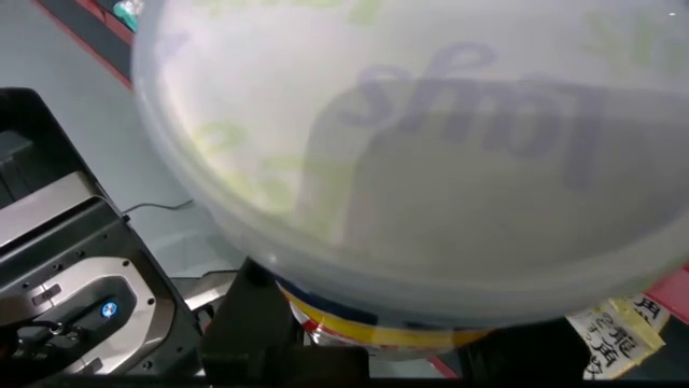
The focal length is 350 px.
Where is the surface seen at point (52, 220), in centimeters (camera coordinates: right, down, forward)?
(-36.8, 3.1, 44.3)

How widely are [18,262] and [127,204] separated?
102.4 centimetres

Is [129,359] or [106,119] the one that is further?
[106,119]

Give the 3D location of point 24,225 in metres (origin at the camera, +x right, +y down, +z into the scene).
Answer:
(-0.396, 0.037, 0.436)

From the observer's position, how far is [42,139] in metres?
0.479

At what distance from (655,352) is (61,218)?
3.086 ft

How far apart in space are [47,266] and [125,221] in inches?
3.71

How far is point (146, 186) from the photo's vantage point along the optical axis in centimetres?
137.3

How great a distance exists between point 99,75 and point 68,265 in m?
1.527

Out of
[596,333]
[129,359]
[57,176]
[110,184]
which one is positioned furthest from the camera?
[110,184]

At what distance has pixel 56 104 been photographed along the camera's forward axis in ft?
4.994

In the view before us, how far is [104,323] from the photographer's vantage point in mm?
402

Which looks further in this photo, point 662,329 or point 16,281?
point 662,329

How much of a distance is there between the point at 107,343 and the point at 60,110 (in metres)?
1.562

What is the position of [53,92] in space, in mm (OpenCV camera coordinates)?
(-1282, -457, 1547)

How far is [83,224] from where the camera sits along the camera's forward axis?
17.62 inches

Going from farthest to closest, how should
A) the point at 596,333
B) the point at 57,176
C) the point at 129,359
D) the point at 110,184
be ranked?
the point at 110,184 → the point at 596,333 → the point at 57,176 → the point at 129,359

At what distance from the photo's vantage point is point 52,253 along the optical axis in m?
0.429

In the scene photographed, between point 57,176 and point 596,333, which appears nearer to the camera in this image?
point 57,176

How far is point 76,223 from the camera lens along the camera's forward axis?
0.447 meters

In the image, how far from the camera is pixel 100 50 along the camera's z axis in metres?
1.552

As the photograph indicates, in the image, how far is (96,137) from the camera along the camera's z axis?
146.1cm

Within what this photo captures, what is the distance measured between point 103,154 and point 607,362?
170.4 cm
